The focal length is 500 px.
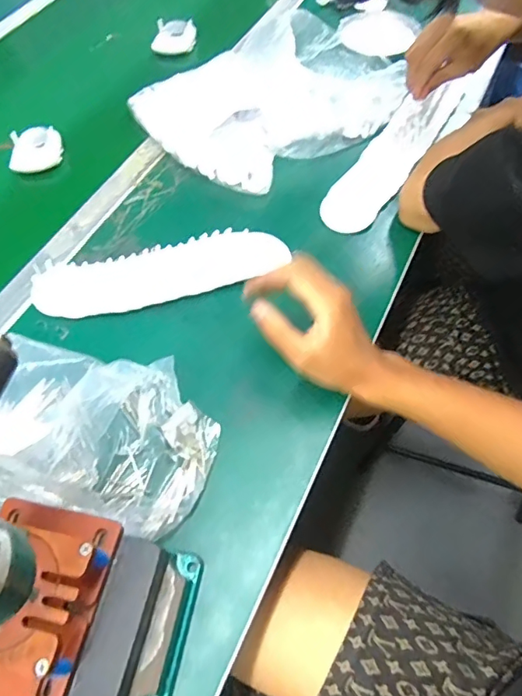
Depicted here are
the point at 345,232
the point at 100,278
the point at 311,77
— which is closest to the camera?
the point at 100,278

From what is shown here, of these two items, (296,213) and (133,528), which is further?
(296,213)

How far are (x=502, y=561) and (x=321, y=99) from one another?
3.264 feet

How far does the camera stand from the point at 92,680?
30.4 cm

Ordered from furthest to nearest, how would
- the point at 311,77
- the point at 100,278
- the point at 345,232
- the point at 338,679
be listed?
the point at 311,77 > the point at 345,232 > the point at 100,278 > the point at 338,679

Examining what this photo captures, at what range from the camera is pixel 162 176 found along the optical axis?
62.3 centimetres

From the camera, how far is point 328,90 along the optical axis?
25.22 inches

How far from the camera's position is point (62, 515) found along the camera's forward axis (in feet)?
1.122

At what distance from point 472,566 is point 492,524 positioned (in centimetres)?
10.2

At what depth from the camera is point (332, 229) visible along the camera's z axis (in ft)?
1.888

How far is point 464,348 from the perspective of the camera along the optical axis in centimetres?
70.5

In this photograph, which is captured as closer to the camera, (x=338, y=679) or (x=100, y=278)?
(x=338, y=679)

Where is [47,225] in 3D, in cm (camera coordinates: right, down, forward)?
(-27.7, -15.9, 65.1)

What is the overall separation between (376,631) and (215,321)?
0.323m

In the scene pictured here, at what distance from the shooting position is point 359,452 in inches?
46.70

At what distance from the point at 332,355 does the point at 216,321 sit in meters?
0.149

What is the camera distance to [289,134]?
0.650 m

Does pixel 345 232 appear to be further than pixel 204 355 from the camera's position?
Yes

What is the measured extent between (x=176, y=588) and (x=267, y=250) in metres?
0.338

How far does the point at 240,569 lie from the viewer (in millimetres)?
388

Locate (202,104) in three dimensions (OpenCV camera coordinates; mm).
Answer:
(-76, -317, 651)

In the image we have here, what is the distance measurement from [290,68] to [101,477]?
1.745ft

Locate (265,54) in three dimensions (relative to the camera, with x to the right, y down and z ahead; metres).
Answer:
(0.006, -0.377, 0.642)
